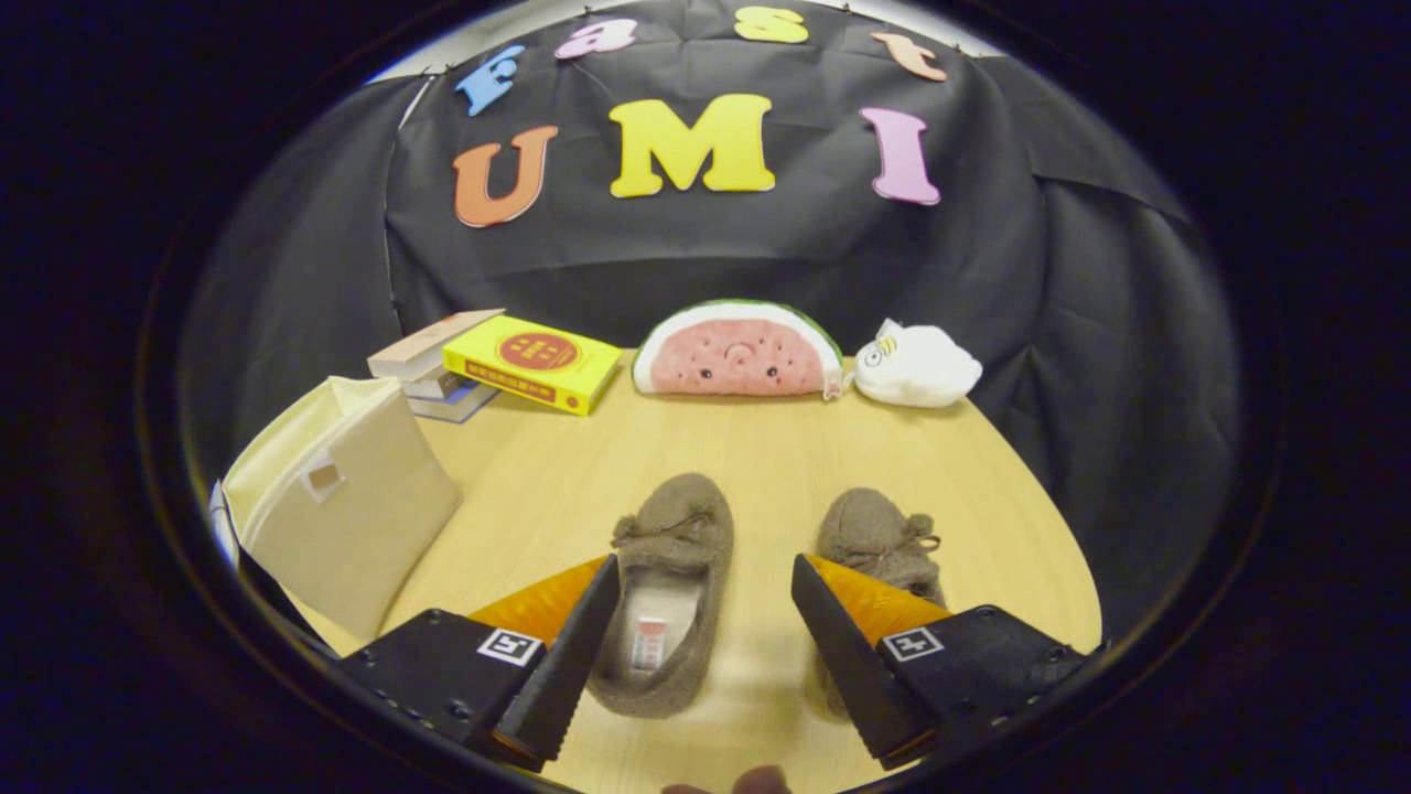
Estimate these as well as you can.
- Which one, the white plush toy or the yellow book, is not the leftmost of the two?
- the white plush toy
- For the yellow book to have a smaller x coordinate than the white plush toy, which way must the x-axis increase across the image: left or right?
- right
